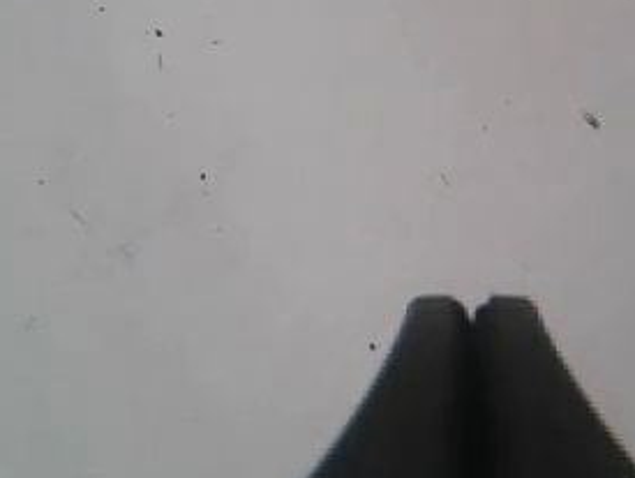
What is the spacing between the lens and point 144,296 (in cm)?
32.6

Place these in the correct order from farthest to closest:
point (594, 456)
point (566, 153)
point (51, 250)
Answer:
point (51, 250) → point (566, 153) → point (594, 456)

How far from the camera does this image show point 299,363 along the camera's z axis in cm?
32.1

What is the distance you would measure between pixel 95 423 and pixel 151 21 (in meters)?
0.116

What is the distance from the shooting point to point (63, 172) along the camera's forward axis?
12.60 inches

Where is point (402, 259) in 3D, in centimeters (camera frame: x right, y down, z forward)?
(2.3, 0.6, 30.5)

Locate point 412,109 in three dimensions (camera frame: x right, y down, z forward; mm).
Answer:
(24, -33, 291)

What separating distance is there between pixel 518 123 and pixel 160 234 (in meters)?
0.102

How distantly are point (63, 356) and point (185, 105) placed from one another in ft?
0.269

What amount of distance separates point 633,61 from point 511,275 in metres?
0.065

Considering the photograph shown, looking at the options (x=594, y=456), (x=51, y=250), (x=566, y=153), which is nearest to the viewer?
(x=594, y=456)

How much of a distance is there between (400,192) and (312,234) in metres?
0.027

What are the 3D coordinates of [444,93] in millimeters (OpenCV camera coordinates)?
(32, -37, 288)

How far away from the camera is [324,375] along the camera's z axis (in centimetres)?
32.0

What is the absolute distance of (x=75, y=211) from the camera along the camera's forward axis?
32.3 cm

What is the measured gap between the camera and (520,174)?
11.42 inches

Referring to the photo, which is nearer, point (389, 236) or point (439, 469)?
point (439, 469)

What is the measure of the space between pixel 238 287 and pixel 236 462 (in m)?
0.051

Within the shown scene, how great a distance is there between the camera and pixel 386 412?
94mm

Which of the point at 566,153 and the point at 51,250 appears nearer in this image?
the point at 566,153

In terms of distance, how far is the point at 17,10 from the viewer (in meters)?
0.309

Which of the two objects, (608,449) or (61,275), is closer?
(608,449)

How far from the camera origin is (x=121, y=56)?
1.003 feet
